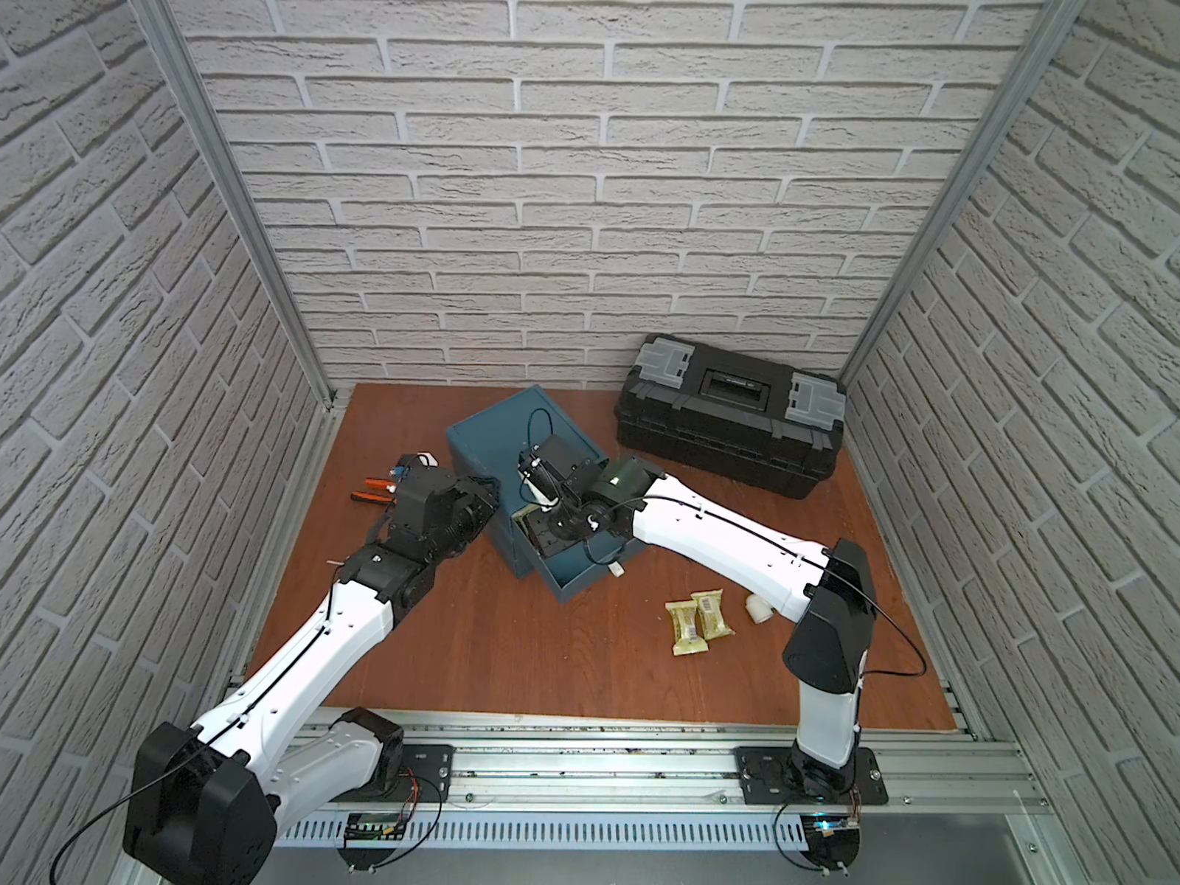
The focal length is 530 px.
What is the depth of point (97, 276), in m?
0.63
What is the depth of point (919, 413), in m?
0.99
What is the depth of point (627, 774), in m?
0.77
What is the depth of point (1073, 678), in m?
0.69
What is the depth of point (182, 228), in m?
0.79
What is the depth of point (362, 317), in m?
1.12
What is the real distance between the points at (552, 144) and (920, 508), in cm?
91.4
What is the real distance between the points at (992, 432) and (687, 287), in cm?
55.6
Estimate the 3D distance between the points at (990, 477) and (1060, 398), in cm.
15.9
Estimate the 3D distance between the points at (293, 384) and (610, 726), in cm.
91.4
